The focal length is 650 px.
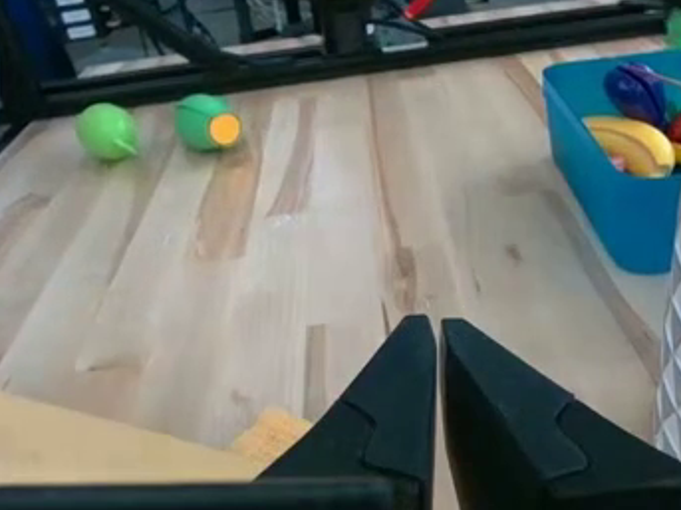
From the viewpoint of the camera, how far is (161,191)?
54.3 cm

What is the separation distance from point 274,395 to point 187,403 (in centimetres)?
4.4

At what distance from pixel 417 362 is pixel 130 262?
400mm

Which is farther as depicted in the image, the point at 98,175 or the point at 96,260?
the point at 98,175

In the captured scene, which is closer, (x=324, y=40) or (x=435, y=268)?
(x=435, y=268)

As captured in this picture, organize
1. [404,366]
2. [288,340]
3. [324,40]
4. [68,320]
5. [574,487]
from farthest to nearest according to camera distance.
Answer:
1. [324,40]
2. [68,320]
3. [288,340]
4. [404,366]
5. [574,487]

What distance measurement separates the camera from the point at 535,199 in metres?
0.445

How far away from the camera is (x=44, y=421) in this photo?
0.950 feet

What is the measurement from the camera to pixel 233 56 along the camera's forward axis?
2.425 feet

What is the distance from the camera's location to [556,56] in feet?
2.266

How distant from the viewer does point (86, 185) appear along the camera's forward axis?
576 millimetres

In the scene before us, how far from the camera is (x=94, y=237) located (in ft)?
1.629

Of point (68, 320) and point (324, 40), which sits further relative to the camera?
point (324, 40)

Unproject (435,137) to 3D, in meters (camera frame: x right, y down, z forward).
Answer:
(0.084, -0.102, 0.556)

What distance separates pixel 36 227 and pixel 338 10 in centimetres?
37.1

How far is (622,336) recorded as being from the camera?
32.2cm

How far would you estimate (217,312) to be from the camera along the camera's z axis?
15.49 inches

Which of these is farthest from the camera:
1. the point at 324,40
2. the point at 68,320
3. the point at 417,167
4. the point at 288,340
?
the point at 324,40

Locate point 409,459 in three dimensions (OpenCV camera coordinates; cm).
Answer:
(0.7, 2.0, 6.3)

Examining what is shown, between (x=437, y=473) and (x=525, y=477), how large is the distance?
225 mm

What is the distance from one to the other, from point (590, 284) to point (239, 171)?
313mm

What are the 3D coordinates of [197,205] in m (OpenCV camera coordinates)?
(-0.110, -0.039, 0.513)

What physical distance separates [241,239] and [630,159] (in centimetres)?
27.4
